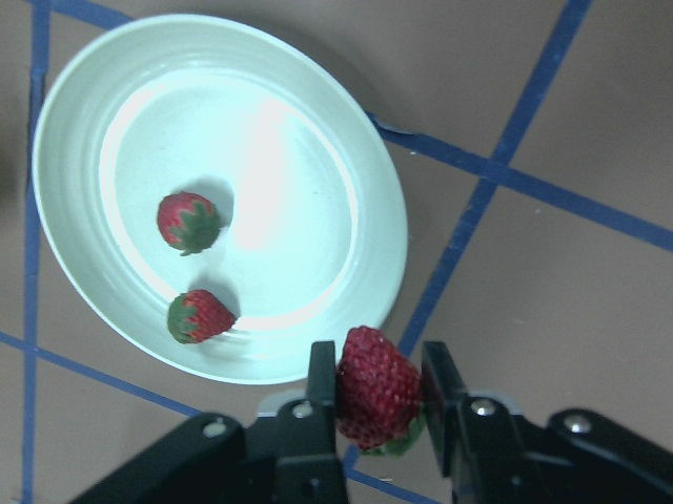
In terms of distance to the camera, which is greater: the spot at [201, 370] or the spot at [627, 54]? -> spot at [201, 370]
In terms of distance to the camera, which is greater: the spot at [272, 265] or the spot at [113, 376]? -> spot at [113, 376]
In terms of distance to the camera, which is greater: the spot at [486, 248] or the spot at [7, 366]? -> spot at [7, 366]
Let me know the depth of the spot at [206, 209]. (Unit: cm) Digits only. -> 25.2
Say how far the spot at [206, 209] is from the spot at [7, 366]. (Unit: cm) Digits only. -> 23.6
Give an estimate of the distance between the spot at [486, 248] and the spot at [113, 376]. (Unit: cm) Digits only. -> 27.1
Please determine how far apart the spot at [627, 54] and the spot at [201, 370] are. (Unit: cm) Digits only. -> 27.3
